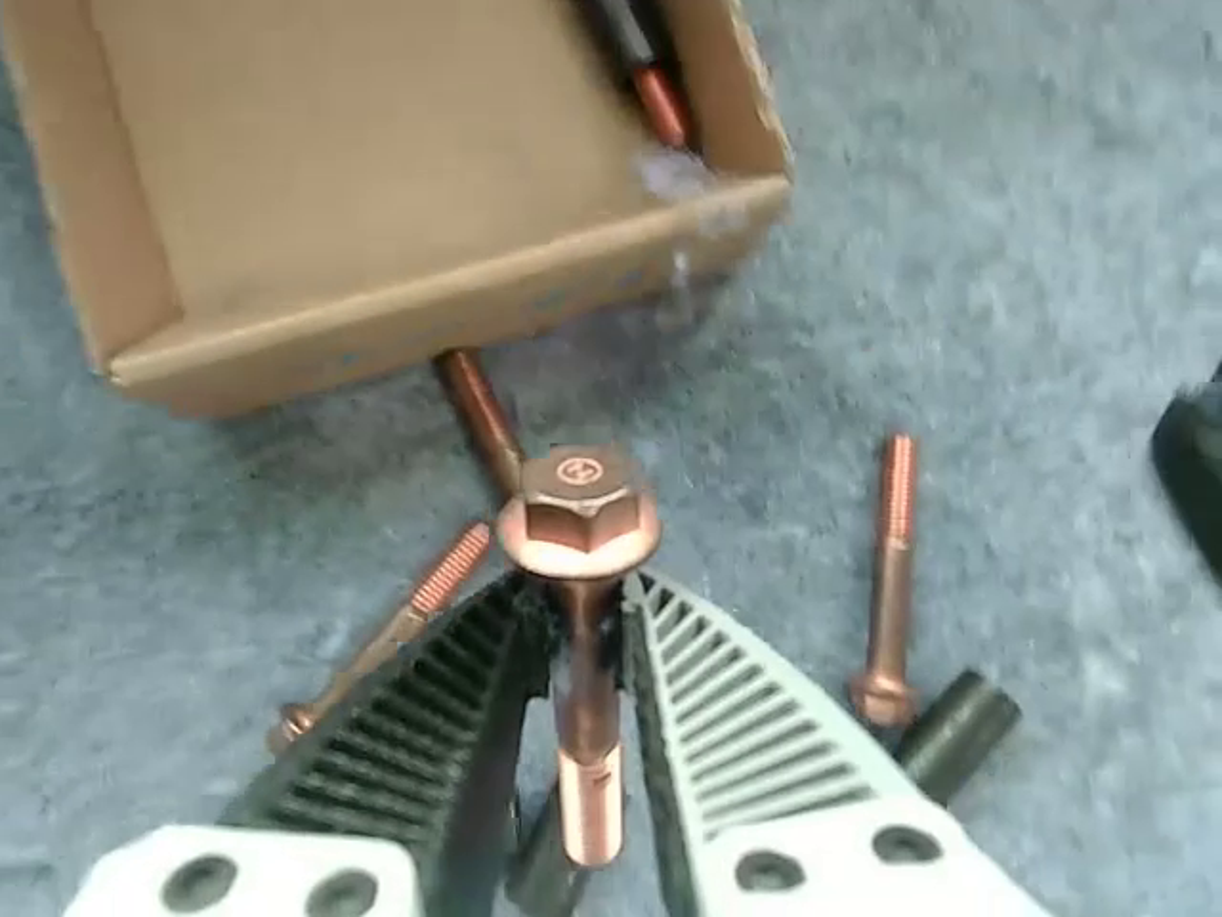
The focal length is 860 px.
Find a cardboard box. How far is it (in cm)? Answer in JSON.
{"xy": [442, 316], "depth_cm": 19.4}
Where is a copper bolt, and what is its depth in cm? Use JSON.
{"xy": [577, 512], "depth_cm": 11.1}
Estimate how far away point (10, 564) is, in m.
0.226
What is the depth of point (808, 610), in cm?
23.1
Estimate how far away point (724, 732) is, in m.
0.095
